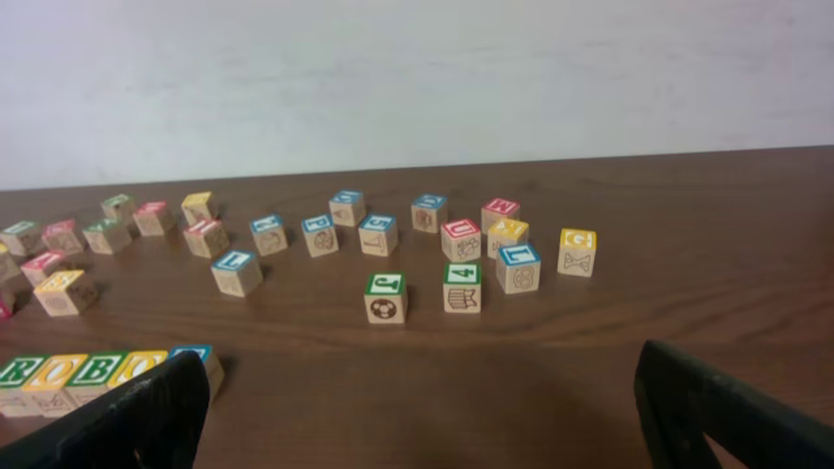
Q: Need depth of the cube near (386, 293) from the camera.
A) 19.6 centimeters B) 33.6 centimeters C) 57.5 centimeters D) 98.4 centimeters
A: B
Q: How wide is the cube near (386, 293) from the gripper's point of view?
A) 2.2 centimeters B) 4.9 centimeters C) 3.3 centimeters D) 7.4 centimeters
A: C
